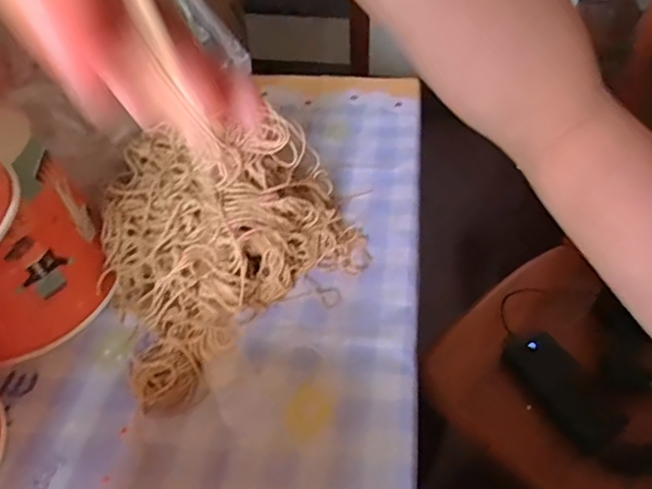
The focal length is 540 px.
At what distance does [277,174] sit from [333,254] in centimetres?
8.2

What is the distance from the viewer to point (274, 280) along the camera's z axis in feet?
1.413

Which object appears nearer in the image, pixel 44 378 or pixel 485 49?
pixel 485 49

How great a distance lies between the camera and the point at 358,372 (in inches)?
15.13

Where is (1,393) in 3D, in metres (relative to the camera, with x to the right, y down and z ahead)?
(-0.226, 0.105, 0.399)

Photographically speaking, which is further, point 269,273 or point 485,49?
point 269,273

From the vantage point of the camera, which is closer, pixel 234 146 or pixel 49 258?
pixel 49 258

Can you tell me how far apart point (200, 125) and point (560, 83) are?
0.992 ft

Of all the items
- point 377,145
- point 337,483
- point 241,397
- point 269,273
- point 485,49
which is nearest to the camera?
point 485,49

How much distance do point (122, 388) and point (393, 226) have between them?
0.839 feet

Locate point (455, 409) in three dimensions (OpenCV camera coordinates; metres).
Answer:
(0.163, 0.208, 0.676)

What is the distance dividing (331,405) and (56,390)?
7.78 inches

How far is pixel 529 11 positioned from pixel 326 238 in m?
0.296

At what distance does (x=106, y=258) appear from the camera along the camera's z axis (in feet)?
1.448

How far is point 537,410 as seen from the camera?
0.670m

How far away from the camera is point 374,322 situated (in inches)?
16.40

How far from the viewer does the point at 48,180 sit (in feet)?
1.302

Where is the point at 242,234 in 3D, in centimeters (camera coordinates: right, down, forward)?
(-6.2, -0.8, 40.9)

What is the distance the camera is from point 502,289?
2.460 feet

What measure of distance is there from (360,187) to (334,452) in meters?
0.274

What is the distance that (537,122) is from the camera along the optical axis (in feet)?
0.720

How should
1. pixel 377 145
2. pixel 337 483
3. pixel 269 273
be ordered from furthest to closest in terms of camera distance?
pixel 377 145 → pixel 269 273 → pixel 337 483

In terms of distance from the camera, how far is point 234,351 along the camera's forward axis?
0.402m
